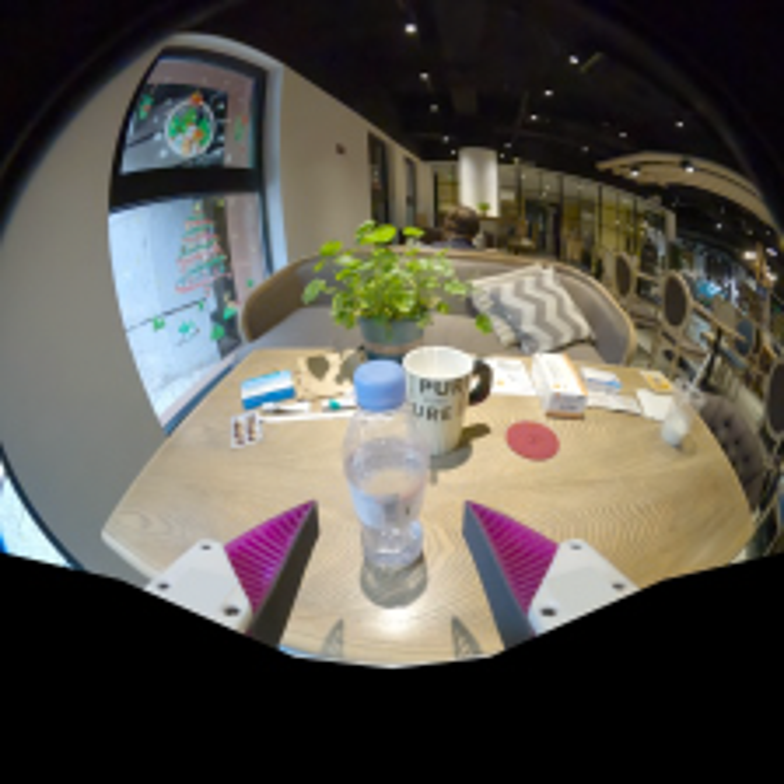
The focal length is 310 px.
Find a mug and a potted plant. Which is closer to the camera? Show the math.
Mug: pixel (439, 390), depth ≈ 35.8 cm
Potted plant: pixel (393, 295), depth ≈ 52.6 cm
Depths: 35.8 < 52.6
Closer: mug
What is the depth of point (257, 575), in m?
0.080
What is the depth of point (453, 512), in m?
0.339
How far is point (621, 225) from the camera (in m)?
4.284
